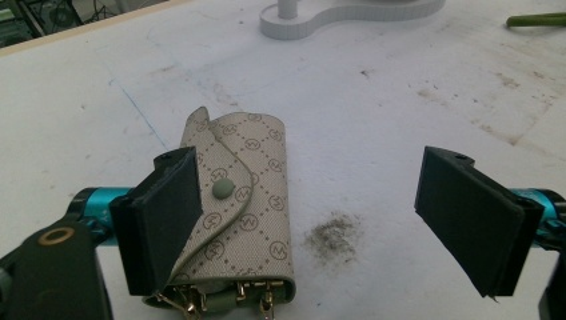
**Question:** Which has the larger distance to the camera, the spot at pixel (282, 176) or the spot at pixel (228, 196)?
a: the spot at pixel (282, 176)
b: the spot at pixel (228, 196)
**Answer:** a: the spot at pixel (282, 176)

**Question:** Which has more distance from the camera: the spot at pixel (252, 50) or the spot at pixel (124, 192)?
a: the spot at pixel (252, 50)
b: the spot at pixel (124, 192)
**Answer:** a: the spot at pixel (252, 50)

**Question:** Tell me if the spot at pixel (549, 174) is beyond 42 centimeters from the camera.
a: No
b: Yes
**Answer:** a: No

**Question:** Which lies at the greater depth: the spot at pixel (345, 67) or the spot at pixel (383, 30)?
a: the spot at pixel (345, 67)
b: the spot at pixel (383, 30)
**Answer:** b: the spot at pixel (383, 30)

